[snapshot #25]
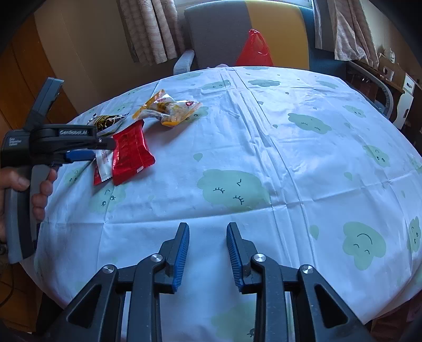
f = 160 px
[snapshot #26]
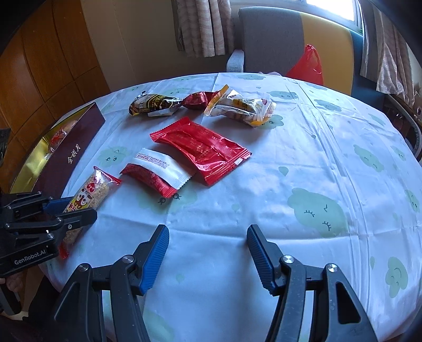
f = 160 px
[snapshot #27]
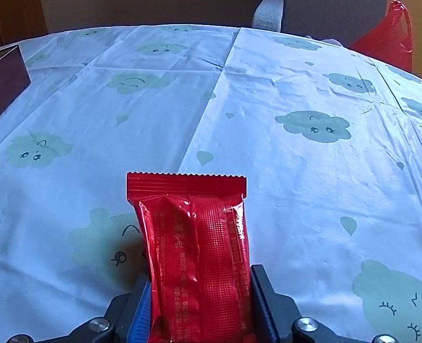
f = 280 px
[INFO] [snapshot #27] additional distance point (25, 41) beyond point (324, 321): 35.4 centimeters
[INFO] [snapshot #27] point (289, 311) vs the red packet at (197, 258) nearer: Point (289, 311)
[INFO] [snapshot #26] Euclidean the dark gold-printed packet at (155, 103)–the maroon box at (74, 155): 17.3 centimeters
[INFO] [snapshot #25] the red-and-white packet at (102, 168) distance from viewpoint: 19.0 centimeters
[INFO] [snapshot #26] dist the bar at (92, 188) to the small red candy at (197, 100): 20.5 centimeters
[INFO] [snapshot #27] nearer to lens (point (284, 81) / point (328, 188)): Point (328, 188)
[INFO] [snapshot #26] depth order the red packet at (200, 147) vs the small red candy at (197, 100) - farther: The small red candy
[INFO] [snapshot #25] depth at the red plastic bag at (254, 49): 45.6 centimeters
